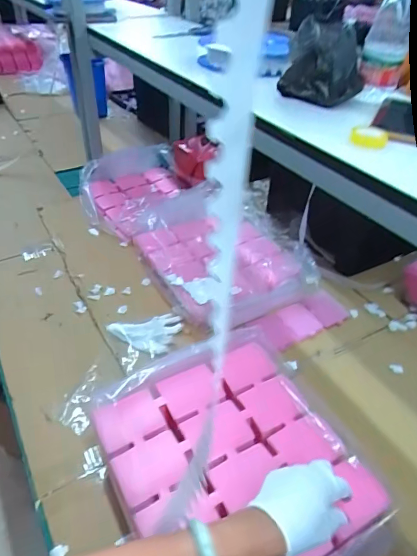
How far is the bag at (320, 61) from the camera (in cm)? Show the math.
Edges: (311, 14), (311, 104)
Actual span ≈ 13.8 cm
Span in the image = 104 − 14 = 90 px
Focal length ≈ 410 px
Distance = focal length × actual span / span in the image = 410 × 13.8 / 90 = 62.9 cm
